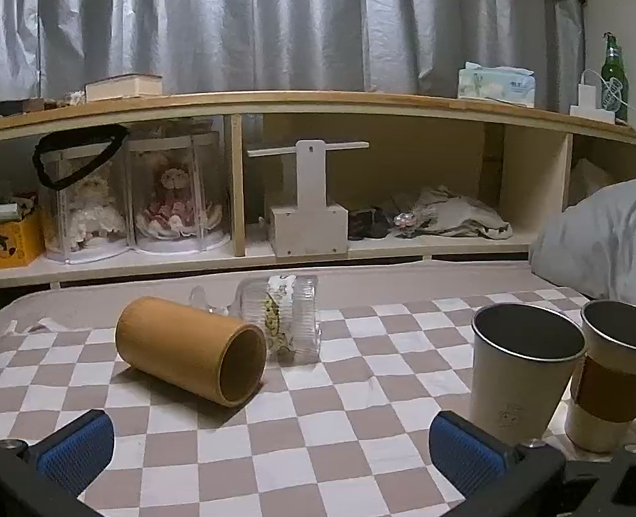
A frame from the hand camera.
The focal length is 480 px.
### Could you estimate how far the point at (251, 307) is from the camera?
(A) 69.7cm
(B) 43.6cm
B

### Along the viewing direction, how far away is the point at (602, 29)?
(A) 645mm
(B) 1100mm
B

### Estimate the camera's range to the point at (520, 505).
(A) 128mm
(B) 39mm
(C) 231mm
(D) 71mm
D

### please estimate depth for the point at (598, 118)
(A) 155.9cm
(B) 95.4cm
B

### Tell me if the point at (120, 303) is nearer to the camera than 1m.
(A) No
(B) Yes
B

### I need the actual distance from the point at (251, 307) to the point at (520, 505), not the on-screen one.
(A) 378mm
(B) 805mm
A

